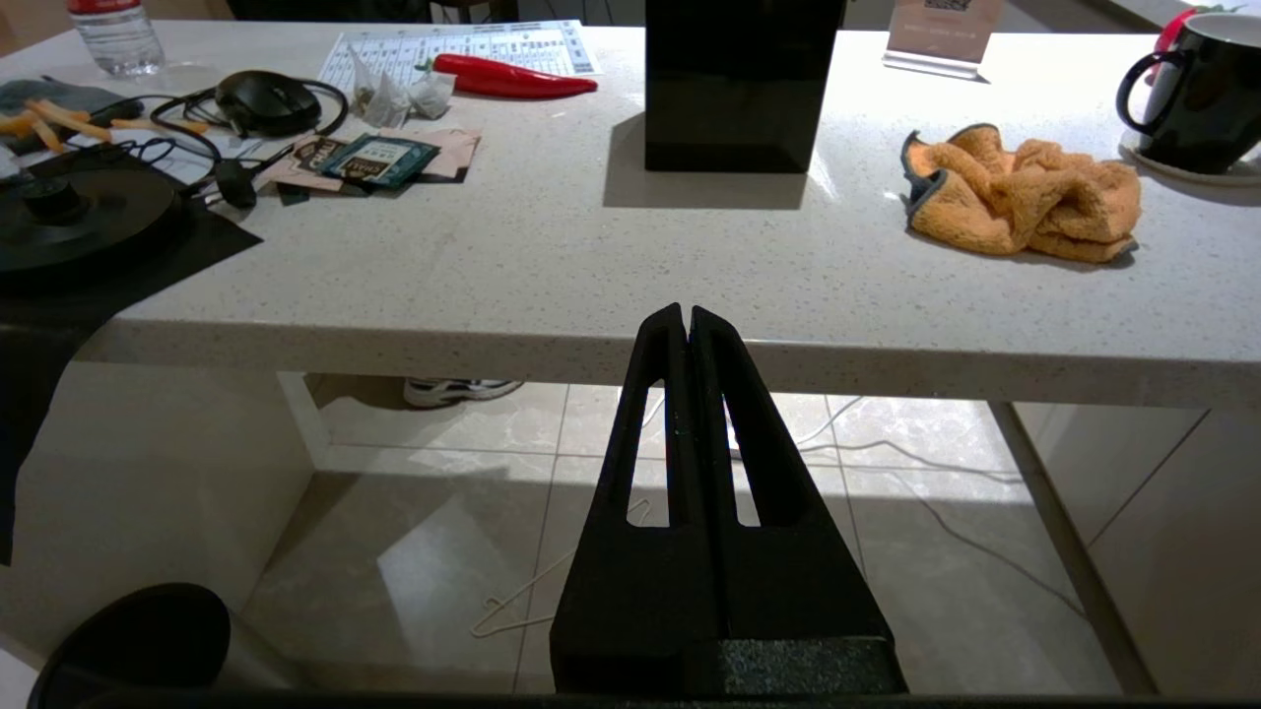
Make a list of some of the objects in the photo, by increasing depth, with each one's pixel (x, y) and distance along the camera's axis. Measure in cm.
1. black round disc: [117, 208]; 43.8 cm
2. orange cloth: [968, 192]; 45.7 cm
3. black box: [733, 86]; 46.9 cm
4. black mug: [1203, 116]; 48.4 cm
5. green packet: [388, 162]; 50.2 cm
6. black computer mouse: [255, 101]; 57.0 cm
7. crumpled clear plastic: [379, 101]; 58.3 cm
8. crumpled clear plastic: [430, 96]; 60.0 cm
9. red chili pepper: [475, 75]; 63.5 cm
10. black trash bin: [176, 635]; 86.7 cm

